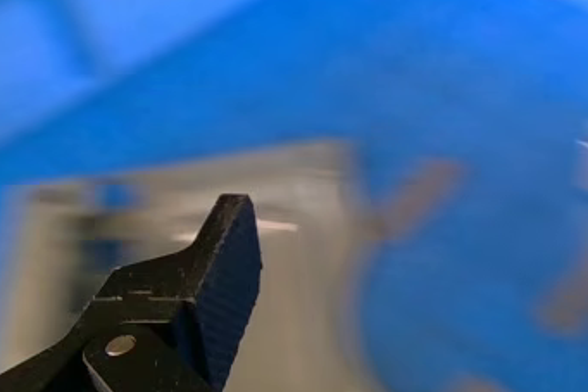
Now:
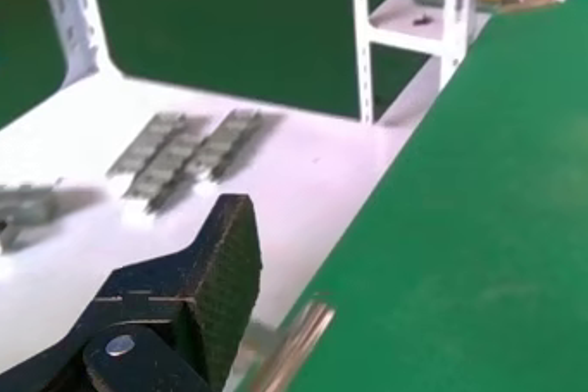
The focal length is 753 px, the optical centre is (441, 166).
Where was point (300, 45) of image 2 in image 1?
out of view
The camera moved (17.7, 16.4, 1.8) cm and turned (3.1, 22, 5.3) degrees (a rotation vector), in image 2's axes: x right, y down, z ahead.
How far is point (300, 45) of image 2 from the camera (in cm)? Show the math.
Same point in image 1: out of view, so can't triangulate
Depth ≈ 234.1 cm
